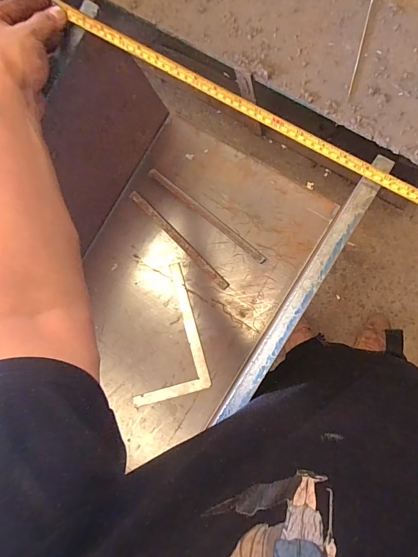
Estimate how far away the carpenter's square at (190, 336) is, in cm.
61.0
